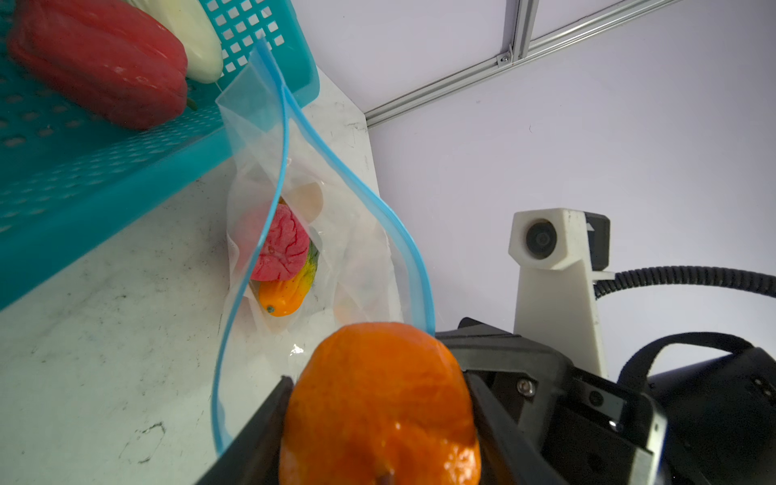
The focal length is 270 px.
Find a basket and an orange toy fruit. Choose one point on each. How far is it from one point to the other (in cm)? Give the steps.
Basket: pixel (87, 189), depth ≈ 10.4 cm
Orange toy fruit: pixel (378, 425), depth ≈ 6.5 cm
Difference in the image plane ≈ 12.6 cm
Depth difference = 10.4 - 6.5 = 3.9 cm
Straight-line distance = √(difference in the image plane² + depth difference²) = √(12.6² + 3.9²) = 13.2 cm
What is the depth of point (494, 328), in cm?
14.9
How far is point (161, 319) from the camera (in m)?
0.199
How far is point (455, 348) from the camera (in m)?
0.121
